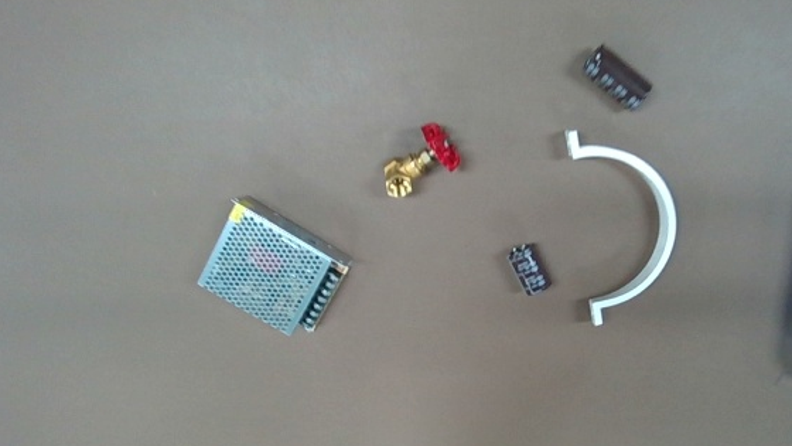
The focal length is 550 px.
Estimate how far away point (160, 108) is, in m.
0.550
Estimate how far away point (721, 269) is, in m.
0.569
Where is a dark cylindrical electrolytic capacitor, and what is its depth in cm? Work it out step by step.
Position in the image: (618, 75)
Endpoints: (587, 55), (644, 100)
Span in the image = sqrt((644 - 587)^2 + (100 - 55)^2) = 73 px
Real span ≈ 6.6 cm
Distance from the camera = focal length * real span / span in the image = 550 * 6.6 / 73 = 49.7 cm
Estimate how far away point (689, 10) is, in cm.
50.3
